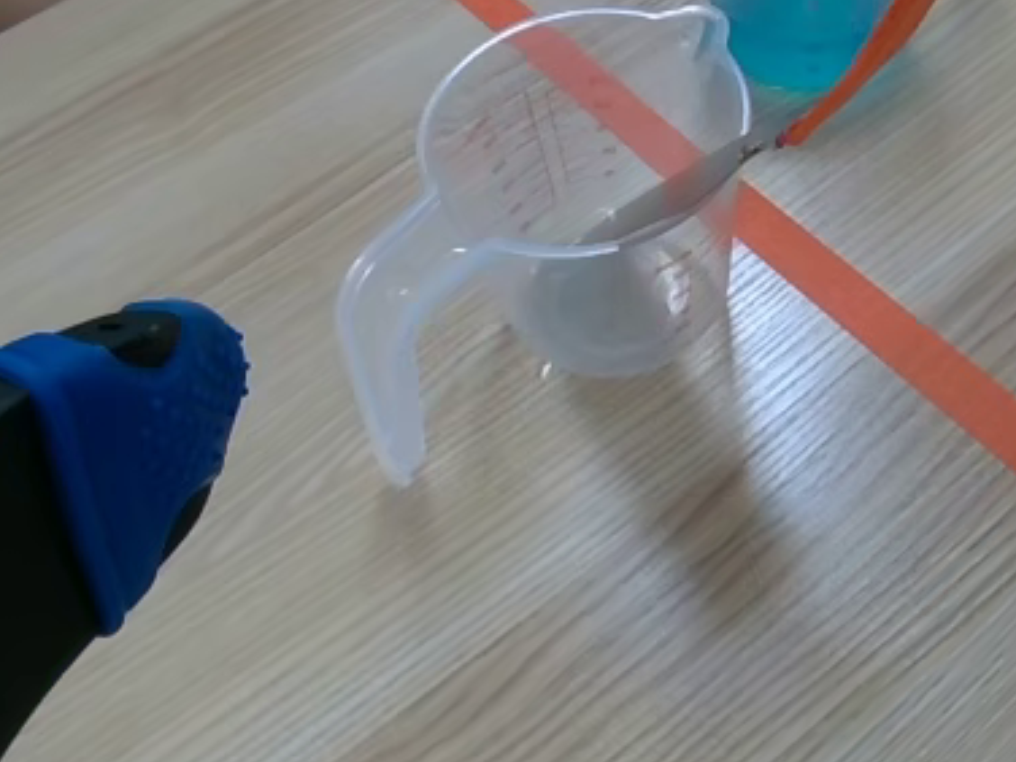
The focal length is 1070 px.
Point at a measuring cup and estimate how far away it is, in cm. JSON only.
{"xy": [525, 160], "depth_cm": 35.4}
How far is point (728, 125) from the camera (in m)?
0.303
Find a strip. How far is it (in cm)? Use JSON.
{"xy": [957, 387], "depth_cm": 33.2}
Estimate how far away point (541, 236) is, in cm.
37.9
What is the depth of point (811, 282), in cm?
36.2
